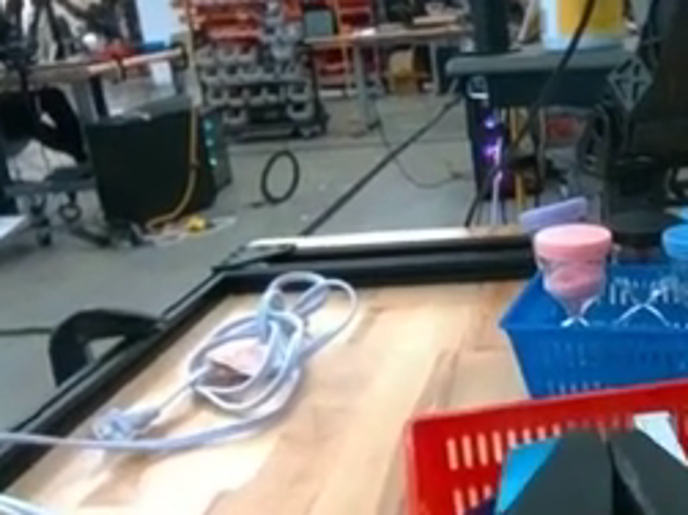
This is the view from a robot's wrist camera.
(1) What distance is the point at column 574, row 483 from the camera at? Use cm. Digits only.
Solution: 8.4
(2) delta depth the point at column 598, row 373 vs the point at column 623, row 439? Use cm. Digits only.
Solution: 37.6
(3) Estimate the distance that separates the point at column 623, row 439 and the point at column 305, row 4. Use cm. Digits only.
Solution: 506.5
